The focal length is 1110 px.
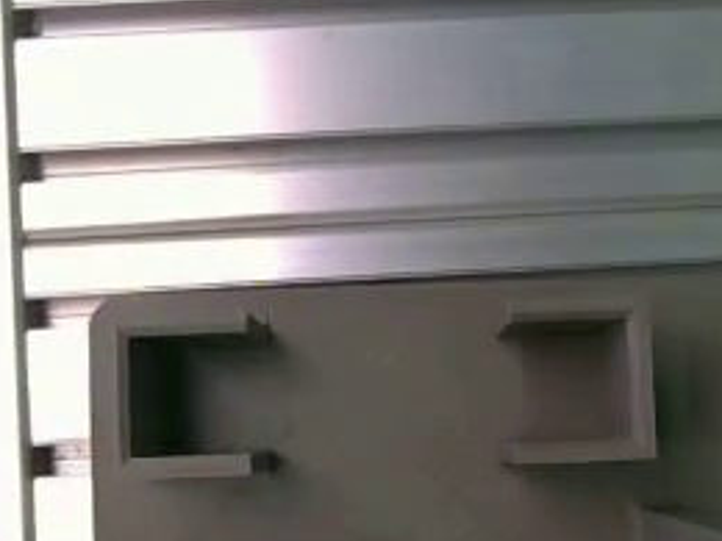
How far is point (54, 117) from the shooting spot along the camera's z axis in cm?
31.2

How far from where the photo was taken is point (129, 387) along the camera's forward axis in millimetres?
256

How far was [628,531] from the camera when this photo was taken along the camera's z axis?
0.284 meters

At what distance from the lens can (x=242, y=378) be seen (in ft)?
0.966

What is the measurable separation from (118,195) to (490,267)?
10.3 centimetres

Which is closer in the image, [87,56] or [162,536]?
[162,536]

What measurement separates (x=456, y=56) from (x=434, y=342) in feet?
0.261

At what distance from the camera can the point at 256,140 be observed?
0.309 metres

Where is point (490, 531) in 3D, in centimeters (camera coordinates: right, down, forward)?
(3.4, 6.9, 28.6)

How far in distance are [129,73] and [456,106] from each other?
9.0cm

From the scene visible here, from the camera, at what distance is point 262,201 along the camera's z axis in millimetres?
307

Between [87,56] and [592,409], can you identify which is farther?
[87,56]

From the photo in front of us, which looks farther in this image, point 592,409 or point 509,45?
point 509,45

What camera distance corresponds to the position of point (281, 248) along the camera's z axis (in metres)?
0.304

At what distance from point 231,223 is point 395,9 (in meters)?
0.074

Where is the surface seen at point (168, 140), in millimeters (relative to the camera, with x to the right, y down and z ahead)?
(-52, -35, 309)

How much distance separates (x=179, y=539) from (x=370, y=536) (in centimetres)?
5.1

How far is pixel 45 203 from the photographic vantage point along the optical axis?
1.015ft

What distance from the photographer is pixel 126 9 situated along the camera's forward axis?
1.035ft

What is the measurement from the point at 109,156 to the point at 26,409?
73mm

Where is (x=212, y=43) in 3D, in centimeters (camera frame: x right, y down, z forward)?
(-4.0, -6.2, 31.3)
